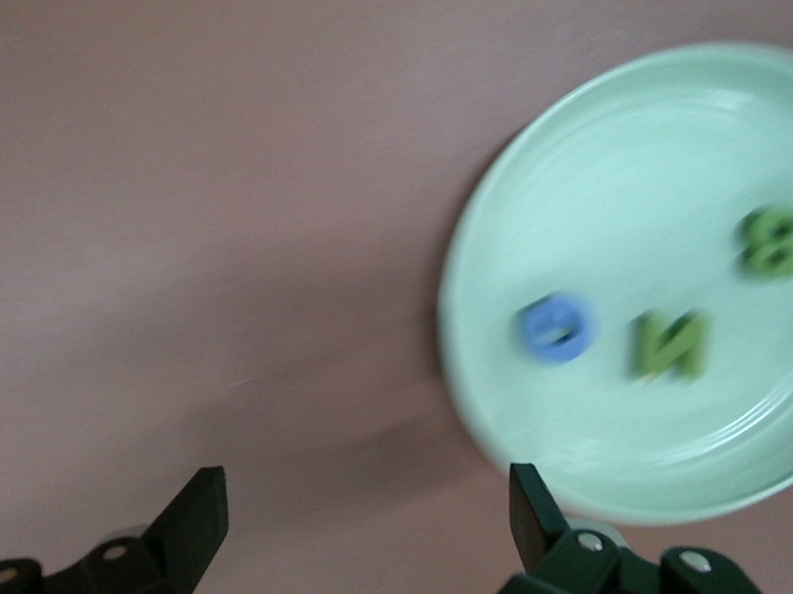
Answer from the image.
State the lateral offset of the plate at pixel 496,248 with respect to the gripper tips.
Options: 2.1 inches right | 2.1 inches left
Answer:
2.1 inches right
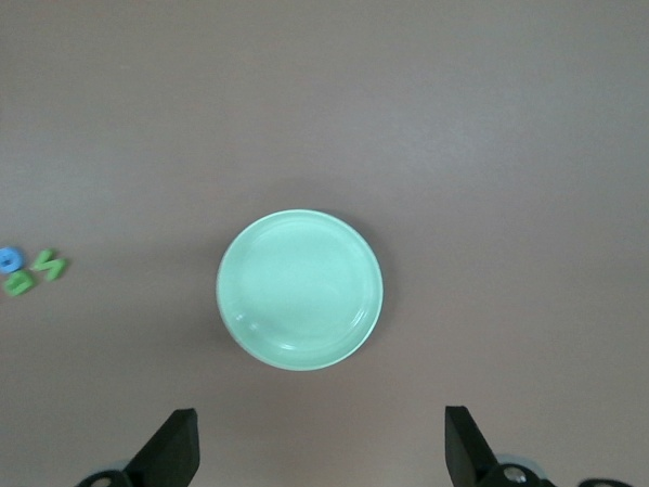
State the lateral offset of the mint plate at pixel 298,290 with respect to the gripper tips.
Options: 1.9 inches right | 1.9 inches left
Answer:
1.9 inches left
